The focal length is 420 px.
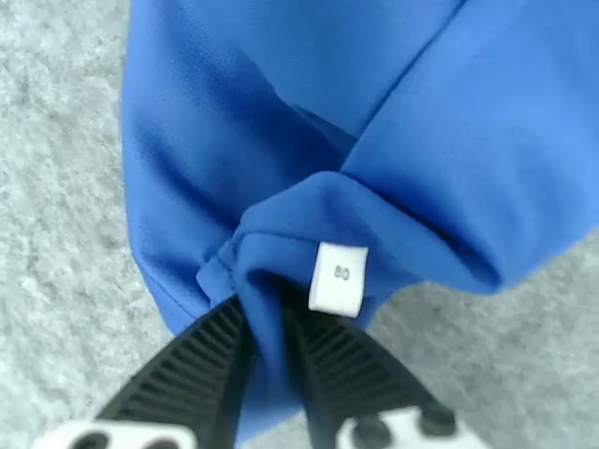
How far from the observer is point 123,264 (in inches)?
6.13

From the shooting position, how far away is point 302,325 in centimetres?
11.1

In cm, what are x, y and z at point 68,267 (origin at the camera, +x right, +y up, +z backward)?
(-8.5, -1.6, -15.8)

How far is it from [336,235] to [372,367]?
36 millimetres

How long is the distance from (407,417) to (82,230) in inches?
5.11

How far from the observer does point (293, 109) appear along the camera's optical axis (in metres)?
0.128

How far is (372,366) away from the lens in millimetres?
93

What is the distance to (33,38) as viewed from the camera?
14.4 centimetres

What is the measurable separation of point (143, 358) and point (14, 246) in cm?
6.4

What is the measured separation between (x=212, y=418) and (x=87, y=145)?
0.362 feet

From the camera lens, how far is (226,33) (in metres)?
0.120

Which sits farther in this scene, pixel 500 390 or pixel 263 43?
pixel 500 390

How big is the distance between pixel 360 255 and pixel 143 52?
8.5cm

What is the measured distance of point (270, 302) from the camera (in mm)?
116

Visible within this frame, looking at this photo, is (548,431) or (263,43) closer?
(263,43)

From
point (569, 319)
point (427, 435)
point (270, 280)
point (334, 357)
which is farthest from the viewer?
point (569, 319)

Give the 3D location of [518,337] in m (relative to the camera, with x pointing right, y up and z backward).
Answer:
(0.078, -0.039, -0.150)

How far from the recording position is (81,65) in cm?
14.4

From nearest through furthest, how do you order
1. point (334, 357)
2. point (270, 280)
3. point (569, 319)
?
1. point (334, 357)
2. point (270, 280)
3. point (569, 319)

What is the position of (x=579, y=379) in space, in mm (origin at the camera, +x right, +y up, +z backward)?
(101, -55, -151)

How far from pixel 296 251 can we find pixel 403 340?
0.064 m

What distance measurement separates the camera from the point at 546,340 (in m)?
0.150

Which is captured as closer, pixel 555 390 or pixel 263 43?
pixel 263 43
